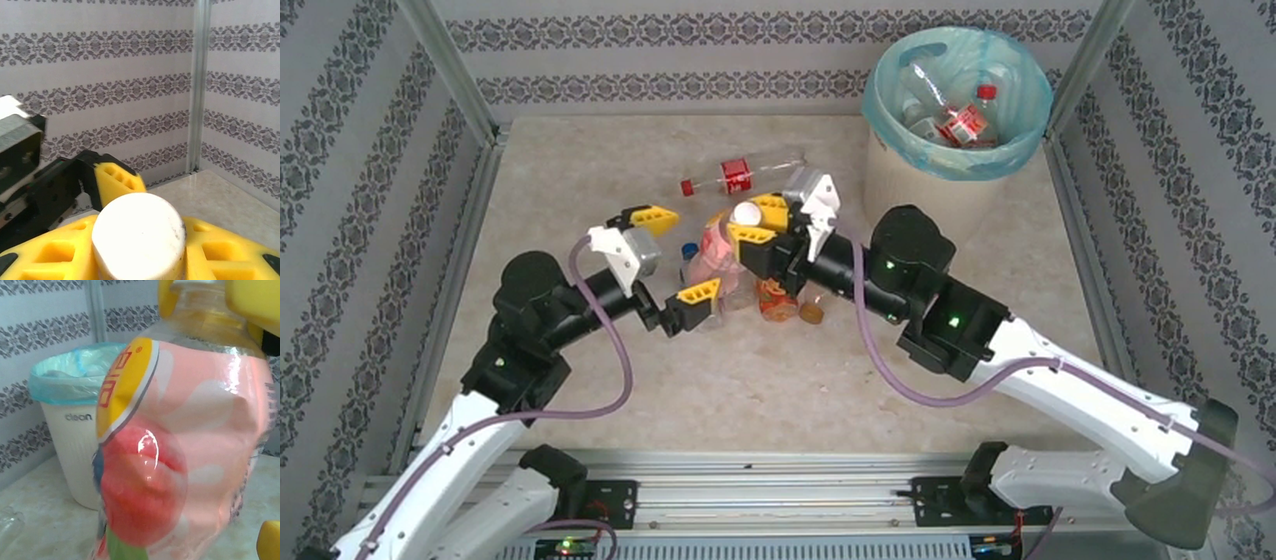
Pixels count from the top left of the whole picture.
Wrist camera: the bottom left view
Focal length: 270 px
| jaw tip to the pink peach label at (x=181, y=460) distance | 33mm |
| remaining gripper advance to the bin at (x=71, y=439) | 370mm |
| side offset from the jaws to the bin at (x=71, y=439) | 94mm left |
